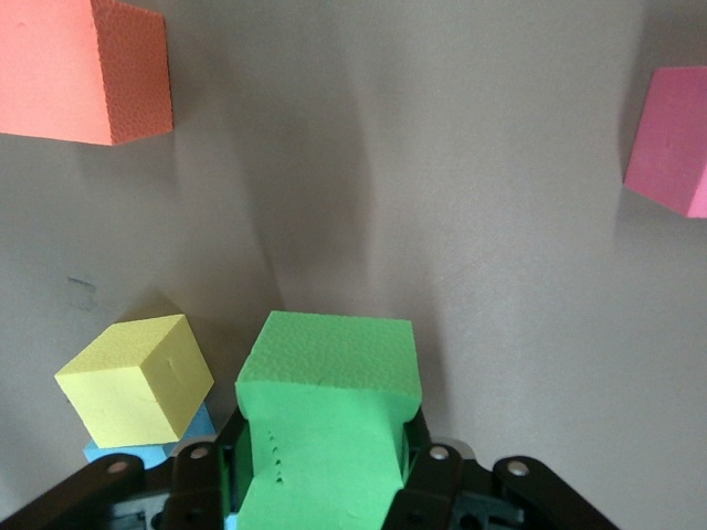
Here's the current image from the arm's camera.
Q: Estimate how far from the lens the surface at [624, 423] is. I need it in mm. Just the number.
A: 305
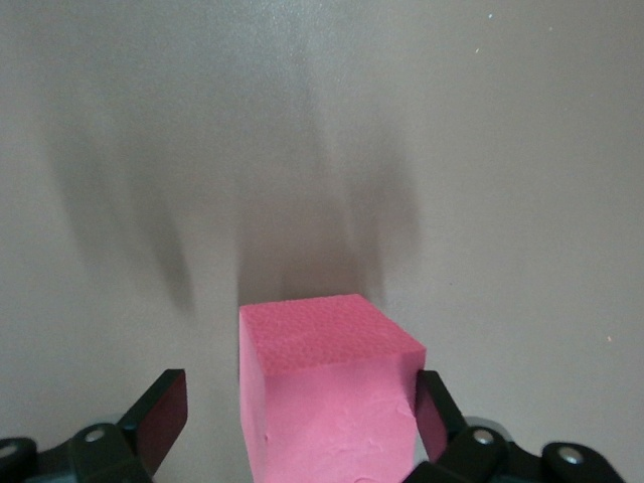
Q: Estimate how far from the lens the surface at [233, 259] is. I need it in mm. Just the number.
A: 184
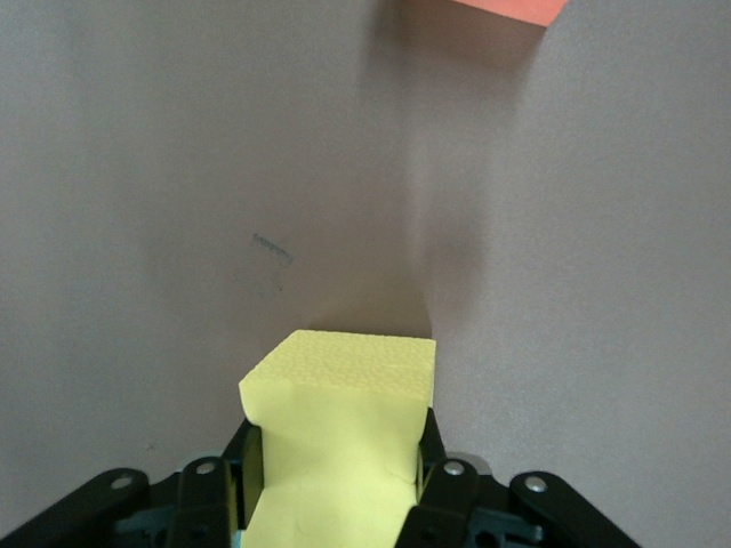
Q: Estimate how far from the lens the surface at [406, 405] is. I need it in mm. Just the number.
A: 126
